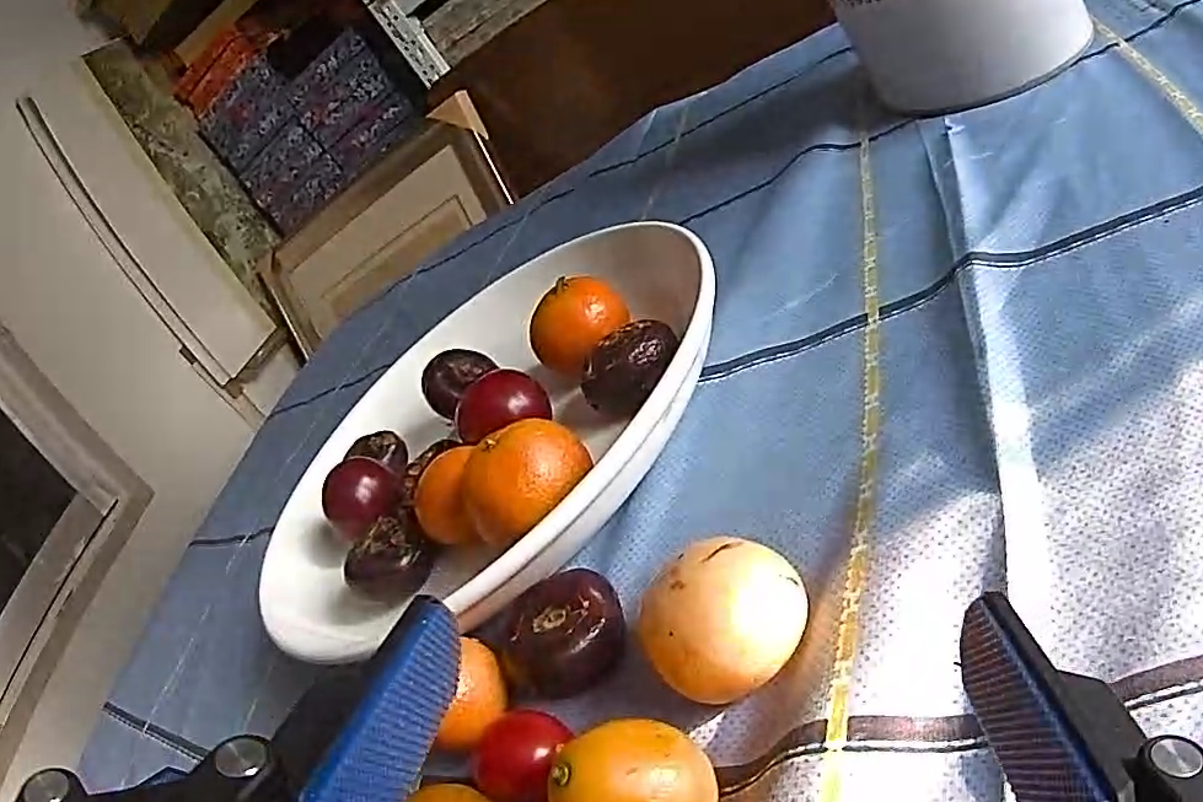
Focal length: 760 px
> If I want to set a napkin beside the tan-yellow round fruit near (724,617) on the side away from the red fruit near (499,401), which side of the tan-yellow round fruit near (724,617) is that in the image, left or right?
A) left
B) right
B
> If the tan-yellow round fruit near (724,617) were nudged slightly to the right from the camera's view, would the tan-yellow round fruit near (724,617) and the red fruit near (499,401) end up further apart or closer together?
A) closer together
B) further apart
B
